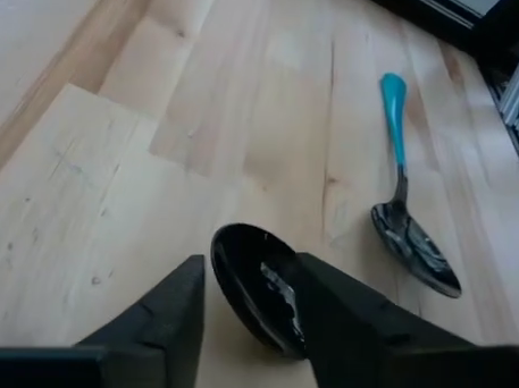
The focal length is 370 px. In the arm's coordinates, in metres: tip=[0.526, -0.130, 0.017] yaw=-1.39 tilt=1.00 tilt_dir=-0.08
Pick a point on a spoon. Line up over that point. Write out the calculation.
Spoon: at (259, 291)
Where the gripper would land: (241, 276)
Error right in the image ≈ 0.007 m
Error up in the image ≈ -0.002 m
Image right, in the arm's axes = (cos(yaw), sin(yaw)) = (cos(-1.39), sin(-1.39)) = (0.180, -0.984)
Image up, in the arm's axes = (-sin(yaw), cos(yaw)) = (0.984, 0.180)
Move = error right × image right + error up × image up = 0.007 × (0.180, -0.984) + (-0.002) × (0.984, 0.180) = (-0.001, -0.007) m
Target = tip + move = (0.526, -0.130) + (-0.001, -0.007) = (0.525, -0.137) m
Length of the move = √((-0.001)² + (-0.007)²) = 0.007 m
Lined up before the move (within 0.02 m)? 0.007 < 0.02, so yes
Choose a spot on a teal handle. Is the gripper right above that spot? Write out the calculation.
Teal handle: at (394, 110)
Where the gripper would land: (241, 276)
Error right in the image ≈ 0.130 m
Error up in the image ≈ 0.152 m
Image right, in the arm's axes = (cos(yaw), sin(yaw)) = (cos(-1.39), sin(-1.39)) = (0.180, -0.984)
Image up, in the arm's axes = (-sin(yaw), cos(yaw)) = (0.984, 0.180)
Move = error right × image right + error up × image up = 0.130 × (0.180, -0.984) + 0.152 × (0.984, 0.180) = (0.173, -0.101) m
Target = tip + move = (0.526, -0.130) + (0.173, -0.101) = (0.699, -0.231) m
Length of the move = √(0.173² + (-0.101)²) = 0.200 m
Lined up (within 0.02 m)? 0.200 ≥ 0.02, so no
